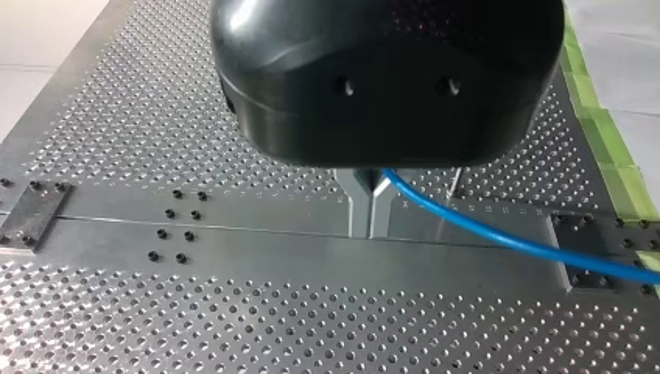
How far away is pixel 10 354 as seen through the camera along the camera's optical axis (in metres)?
0.442

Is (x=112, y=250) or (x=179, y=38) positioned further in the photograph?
(x=179, y=38)

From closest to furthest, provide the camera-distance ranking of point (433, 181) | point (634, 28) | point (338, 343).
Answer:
point (338, 343), point (433, 181), point (634, 28)

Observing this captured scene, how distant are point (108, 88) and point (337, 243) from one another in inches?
17.25

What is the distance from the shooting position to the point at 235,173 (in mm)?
601

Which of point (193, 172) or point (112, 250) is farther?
point (193, 172)

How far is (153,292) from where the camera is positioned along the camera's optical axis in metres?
0.488

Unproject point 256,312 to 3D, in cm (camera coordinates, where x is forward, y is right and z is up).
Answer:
(48.1, -8.1, -11.2)

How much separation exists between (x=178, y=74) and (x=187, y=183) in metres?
0.235

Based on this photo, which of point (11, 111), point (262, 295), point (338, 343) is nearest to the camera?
point (338, 343)

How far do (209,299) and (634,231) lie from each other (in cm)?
48.8

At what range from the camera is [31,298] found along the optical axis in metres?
0.481

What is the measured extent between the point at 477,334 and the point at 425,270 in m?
0.084

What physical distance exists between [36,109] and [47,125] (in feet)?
0.139

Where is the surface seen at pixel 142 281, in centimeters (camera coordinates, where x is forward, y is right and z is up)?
(49.6, -20.2, -8.3)

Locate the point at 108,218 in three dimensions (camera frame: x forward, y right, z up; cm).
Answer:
(54.8, -26.2, -2.0)

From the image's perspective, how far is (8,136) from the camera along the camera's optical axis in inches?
24.94

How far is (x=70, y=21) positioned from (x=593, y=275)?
5.924ft

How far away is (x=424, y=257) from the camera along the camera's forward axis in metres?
0.524

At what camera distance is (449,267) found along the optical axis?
1.697 feet

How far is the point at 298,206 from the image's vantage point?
56.8 centimetres

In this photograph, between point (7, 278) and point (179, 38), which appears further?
point (179, 38)

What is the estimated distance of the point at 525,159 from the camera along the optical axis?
63.0 cm
